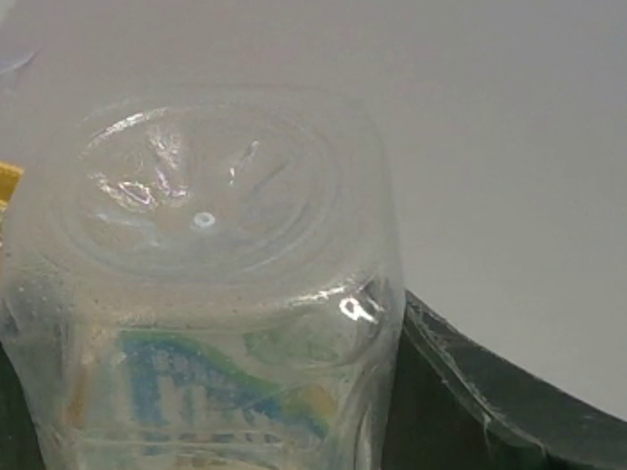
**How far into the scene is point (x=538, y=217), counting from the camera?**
57 cm.

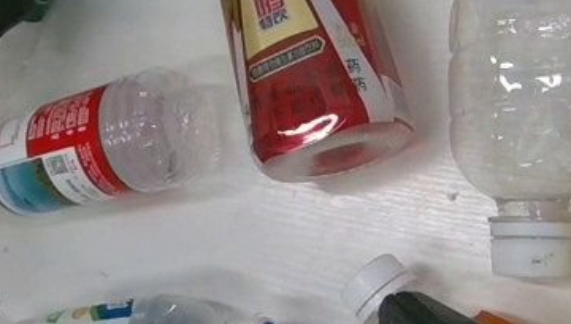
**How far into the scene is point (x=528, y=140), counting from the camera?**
27 cm.

